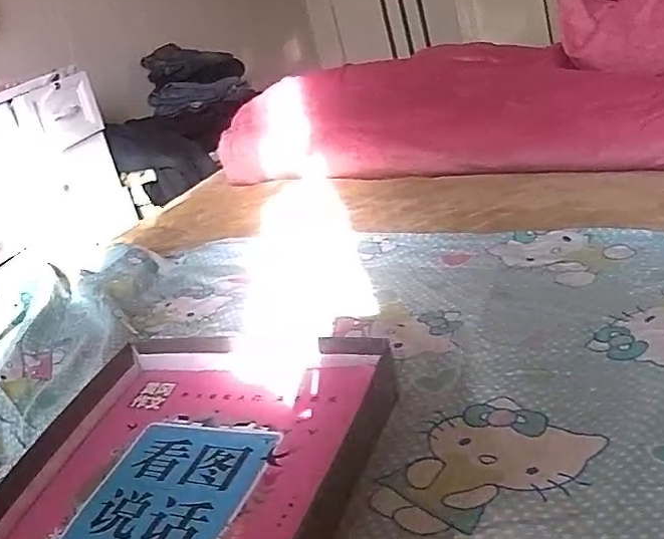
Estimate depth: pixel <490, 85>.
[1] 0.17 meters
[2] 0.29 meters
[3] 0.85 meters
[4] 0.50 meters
3
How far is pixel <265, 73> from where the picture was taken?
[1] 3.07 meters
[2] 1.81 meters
1
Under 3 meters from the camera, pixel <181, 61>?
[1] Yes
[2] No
1
